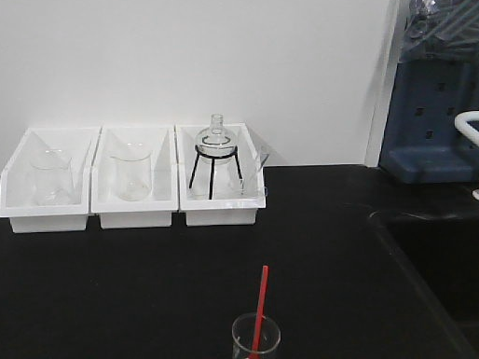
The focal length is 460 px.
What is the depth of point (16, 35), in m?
0.908
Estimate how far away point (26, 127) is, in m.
0.983
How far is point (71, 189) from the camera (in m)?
0.954
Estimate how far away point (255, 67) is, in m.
0.957
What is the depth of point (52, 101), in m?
0.962
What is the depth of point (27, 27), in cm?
90.3
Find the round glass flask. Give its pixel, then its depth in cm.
(216, 145), 89.3 cm
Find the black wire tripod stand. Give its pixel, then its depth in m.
(213, 157), 0.865 m
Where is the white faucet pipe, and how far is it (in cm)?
(461, 121), 83.9 cm
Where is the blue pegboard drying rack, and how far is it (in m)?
(441, 79), 0.967 m
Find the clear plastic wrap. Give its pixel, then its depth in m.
(447, 9), 0.860 m
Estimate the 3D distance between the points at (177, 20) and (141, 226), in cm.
40.8
